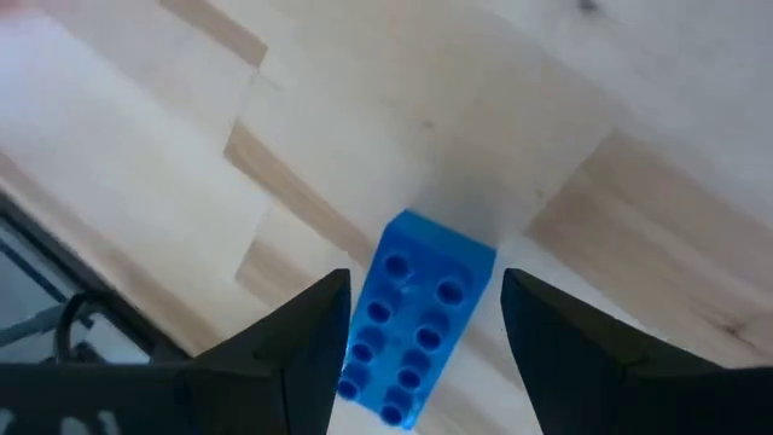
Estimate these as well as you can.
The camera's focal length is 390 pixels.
Looking at this frame, how far are the fingertips from the blue block at (x=430, y=267)?
about 0.2 in
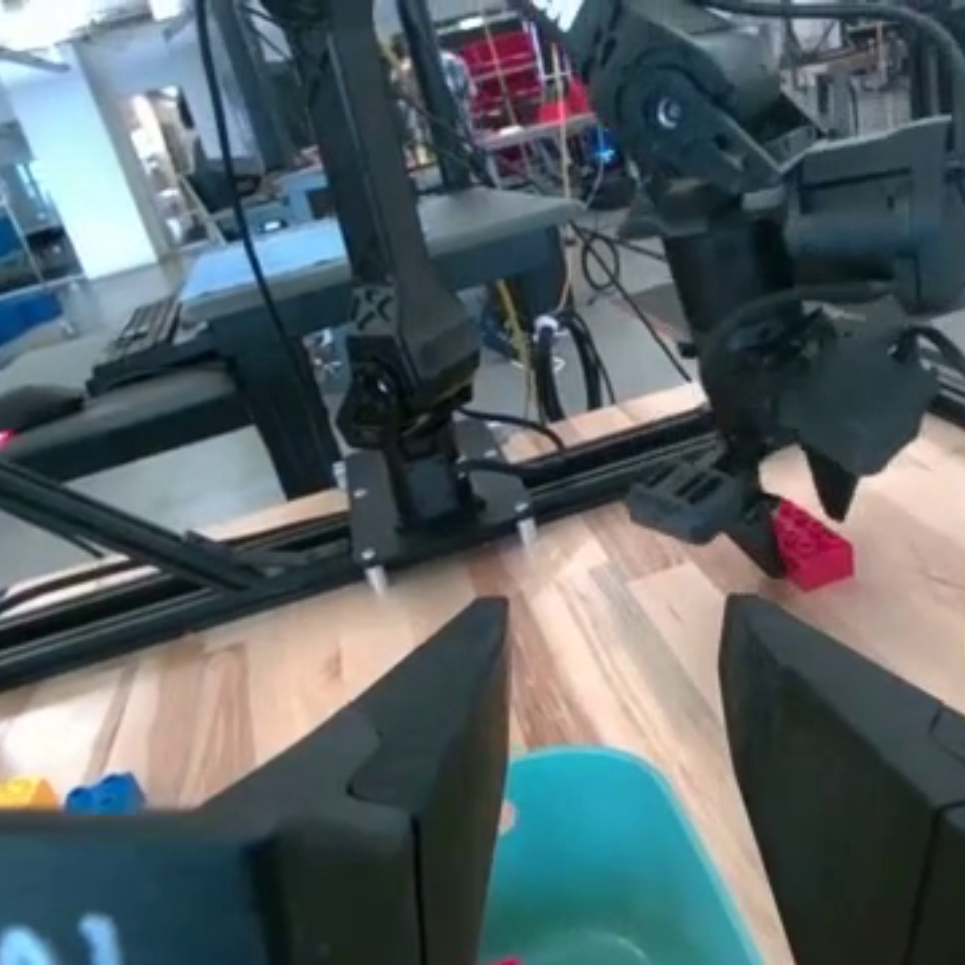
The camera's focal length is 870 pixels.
Looking at this frame, how far are the fingertips from the red block at (x=818, y=550)?
about 15.4 in
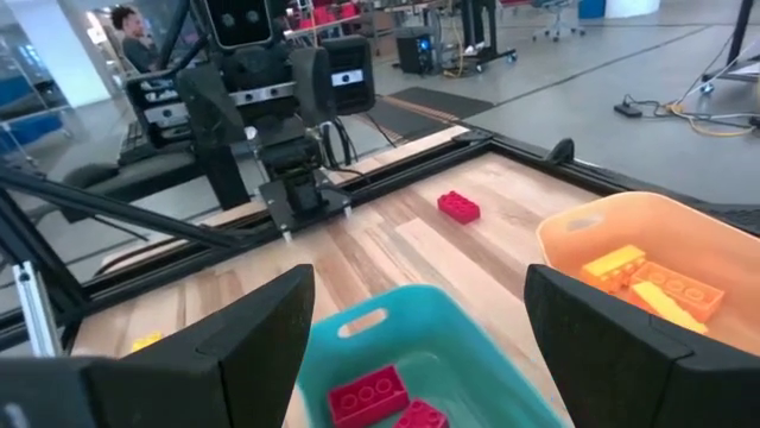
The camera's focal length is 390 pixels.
Looking at this frame, how far are the fingertips from the blue bin at (x=457, y=372)?
about 10.5 in
